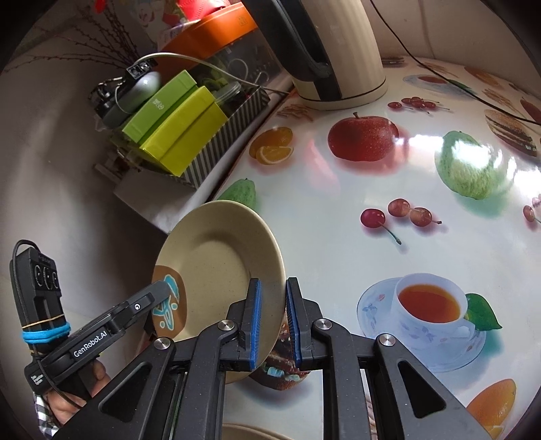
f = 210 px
Relative to the camera, pixel x=329, y=168 sits at a depth of 20 centimetres.
In the depth comparison of pixel x=380, y=219 and pixel x=381, y=111, the closer one is pixel x=380, y=219.
The distance from the camera to pixel x=432, y=238 is 12 centimetres.
The distance separating pixel x=307, y=368 and pixel x=432, y=238 is roughly 13 centimetres.
Seen from the camera, pixel x=307, y=368 lies at a depth of 7 centimetres.
From the viewpoint of this photo, pixel x=162, y=323 is 16 centimetres away.
The range from the camera to pixel x=150, y=237 is 90 centimetres.
